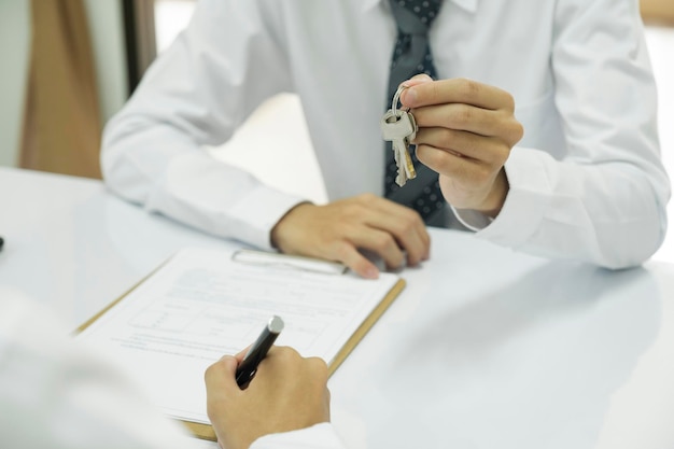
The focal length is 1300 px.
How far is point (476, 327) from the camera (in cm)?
101.3
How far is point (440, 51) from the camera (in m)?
1.23
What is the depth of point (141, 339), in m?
0.97
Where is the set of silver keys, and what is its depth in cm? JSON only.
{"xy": [399, 138], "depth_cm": 91.0}
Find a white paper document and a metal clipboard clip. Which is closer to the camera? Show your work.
White paper document: at (225, 320), depth ≈ 99.6 cm
Metal clipboard clip: at (288, 262), depth ≈ 110.1 cm
Depths: 99.6 < 110.1
Closer: white paper document
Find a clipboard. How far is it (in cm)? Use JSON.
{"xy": [277, 268], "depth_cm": 109.0}
